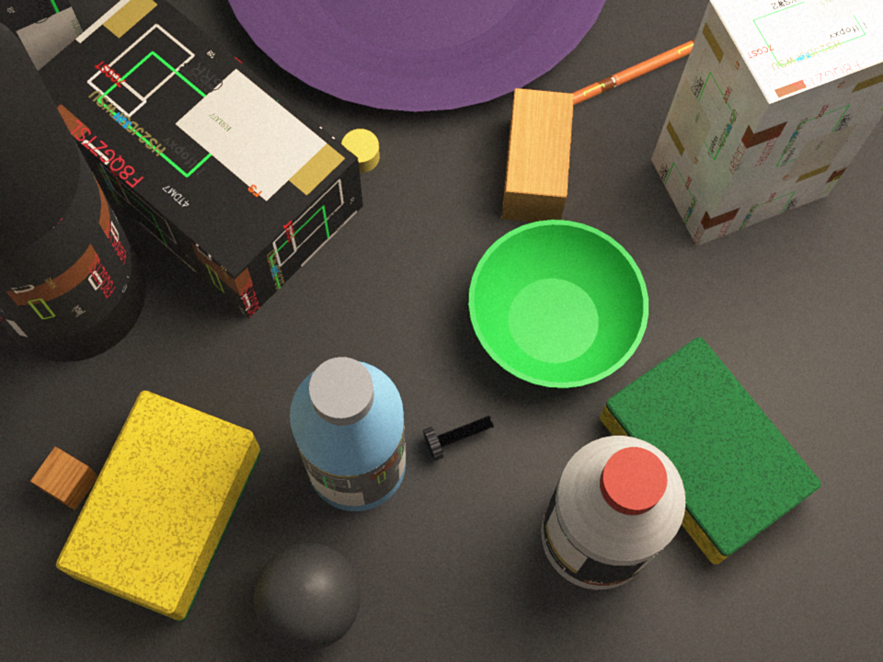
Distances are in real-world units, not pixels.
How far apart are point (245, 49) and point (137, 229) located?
0.143 meters

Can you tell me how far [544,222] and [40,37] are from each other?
0.334 m

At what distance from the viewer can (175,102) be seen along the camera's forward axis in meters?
0.725

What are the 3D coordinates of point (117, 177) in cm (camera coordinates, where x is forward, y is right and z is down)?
(71.2, -18.5, -8.8)

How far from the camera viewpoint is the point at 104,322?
2.331 feet

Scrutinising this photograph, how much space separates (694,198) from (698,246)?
0.039 meters

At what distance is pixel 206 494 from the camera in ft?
2.209

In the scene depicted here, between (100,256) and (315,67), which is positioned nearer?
(100,256)

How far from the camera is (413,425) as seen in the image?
28.69 inches

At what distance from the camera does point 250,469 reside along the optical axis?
709mm

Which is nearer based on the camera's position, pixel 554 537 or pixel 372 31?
pixel 554 537

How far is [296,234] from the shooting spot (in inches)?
28.36

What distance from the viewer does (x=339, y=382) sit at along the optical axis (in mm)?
584

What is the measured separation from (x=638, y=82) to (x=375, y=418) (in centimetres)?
33.2

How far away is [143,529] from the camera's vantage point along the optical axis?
26.23 inches

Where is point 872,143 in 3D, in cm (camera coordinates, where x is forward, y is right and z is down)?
(79.7, 27.6, -12.0)

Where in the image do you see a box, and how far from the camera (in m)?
[202, 149], 0.715 m

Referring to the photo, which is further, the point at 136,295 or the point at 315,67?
the point at 315,67

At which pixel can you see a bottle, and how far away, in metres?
(349,433), 0.599 metres
